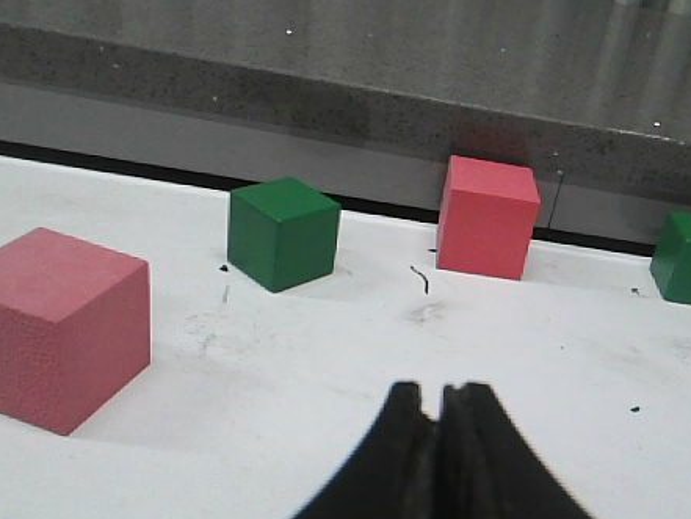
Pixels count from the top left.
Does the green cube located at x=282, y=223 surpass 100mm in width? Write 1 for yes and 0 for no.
0
